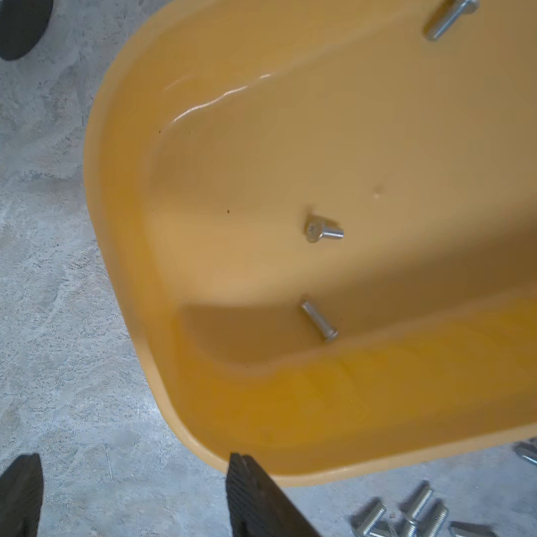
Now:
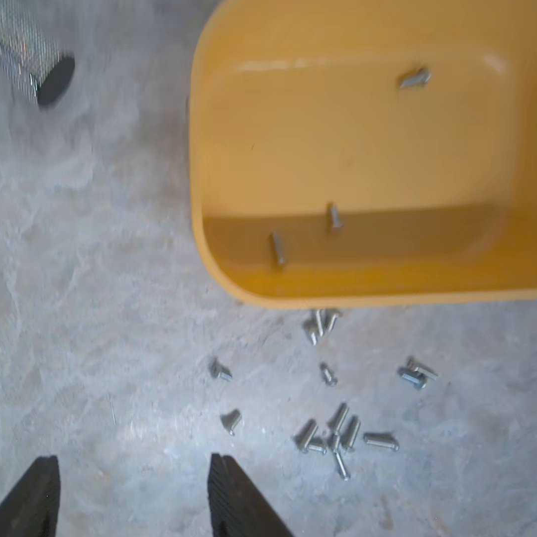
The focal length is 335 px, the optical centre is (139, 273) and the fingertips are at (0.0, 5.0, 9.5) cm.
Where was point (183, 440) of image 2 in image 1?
[198, 506]
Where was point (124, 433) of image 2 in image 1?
[123, 490]
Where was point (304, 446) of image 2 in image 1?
[364, 532]
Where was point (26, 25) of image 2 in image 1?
out of view
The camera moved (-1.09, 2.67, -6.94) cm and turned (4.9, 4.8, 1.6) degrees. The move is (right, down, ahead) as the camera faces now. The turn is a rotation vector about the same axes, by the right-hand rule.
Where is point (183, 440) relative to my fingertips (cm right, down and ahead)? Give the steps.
Match in image 1: (198, 506)
Lens distortion: small
With the camera's turn undone = (198, 506) rotated by (-4.9, -4.8, -1.6) degrees = (180, 546)
Disparity in y = 546 - 440 = 106 px
Pixels from centre = 546 - 273 = 273 px
Depth = (focal length × move down - pixels from centre × move ahead) / disparity = (335 × 2.67 - 273 × (-6.94)) / 106 = (894.45 - (-1894.62)) / 106 = 2789.07 / 106 = 26.3 cm
Right of the camera ≈ 3.5 cm
Down from the camera ≈ 12.3 cm
From the fingertips = (right, down, depth) - fingertips = (3.5, 12.3, 26.3) - (0.0, 5.0, 9.5) = (3.5, 7.3, 16.8) cm
Between the fingers? no
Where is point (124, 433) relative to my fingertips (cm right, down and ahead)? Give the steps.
Match in image 1: (123, 490)
Lens distortion: small
With the camera's turn undone = (123, 490) rotated by (-4.9, -4.8, -1.6) degrees = (100, 536)
Disparity in y = 536 - 433 = 103 px
Pixels from centre = 536 - 273 = 263 px
Depth = (focal length × move down - pixels from centre × move ahead) / disparity = (335 × 2.67 - 263 × (-6.94)) / 103 = (894.45 - (-1825.22)) / 103 = 2719.67 / 103 = 26.4 cm
Right of the camera ≈ -1.2 cm
Down from the camera ≈ 11.8 cm
From the fingertips = (right, down, depth) - fingertips = (-1.2, 11.8, 26.4) - (0.0, 5.0, 9.5) = (-1.2, 6.8, 16.9) cm
Between the fingers? no
